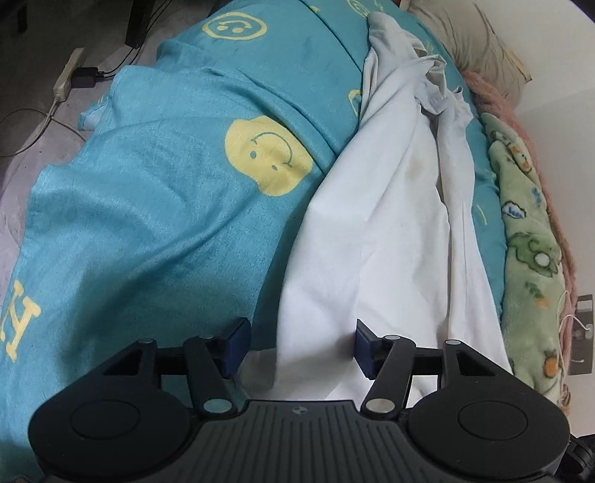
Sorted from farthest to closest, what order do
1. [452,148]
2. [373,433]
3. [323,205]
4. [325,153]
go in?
[452,148]
[325,153]
[323,205]
[373,433]

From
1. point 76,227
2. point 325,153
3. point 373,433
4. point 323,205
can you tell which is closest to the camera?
point 373,433

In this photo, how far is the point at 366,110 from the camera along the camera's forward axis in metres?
0.247

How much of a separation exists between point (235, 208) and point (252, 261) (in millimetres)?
32

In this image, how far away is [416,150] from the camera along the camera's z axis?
0.282 metres

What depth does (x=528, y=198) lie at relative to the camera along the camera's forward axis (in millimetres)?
553

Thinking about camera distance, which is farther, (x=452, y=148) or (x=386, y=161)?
(x=452, y=148)

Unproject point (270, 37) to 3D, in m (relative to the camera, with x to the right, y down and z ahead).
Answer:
(-0.033, -0.240, 0.226)

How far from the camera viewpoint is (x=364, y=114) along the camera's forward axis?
0.246 metres

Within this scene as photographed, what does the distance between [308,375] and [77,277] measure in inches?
5.27

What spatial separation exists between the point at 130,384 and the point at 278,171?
0.157m

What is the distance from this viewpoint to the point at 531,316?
39.1 cm

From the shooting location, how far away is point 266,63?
21.2cm

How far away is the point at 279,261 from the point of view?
0.562 feet

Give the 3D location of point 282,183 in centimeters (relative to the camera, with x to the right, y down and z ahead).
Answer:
(-1.2, -5.1, 18.3)

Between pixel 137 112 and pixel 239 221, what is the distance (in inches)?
4.35

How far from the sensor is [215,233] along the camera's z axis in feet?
0.486

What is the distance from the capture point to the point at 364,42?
12.84 inches

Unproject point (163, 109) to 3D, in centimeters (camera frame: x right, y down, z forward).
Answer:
(-9.4, -10.3, 15.3)

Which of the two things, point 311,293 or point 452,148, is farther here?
point 452,148

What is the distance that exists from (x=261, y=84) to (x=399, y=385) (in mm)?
226

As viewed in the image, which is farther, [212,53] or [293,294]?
[212,53]
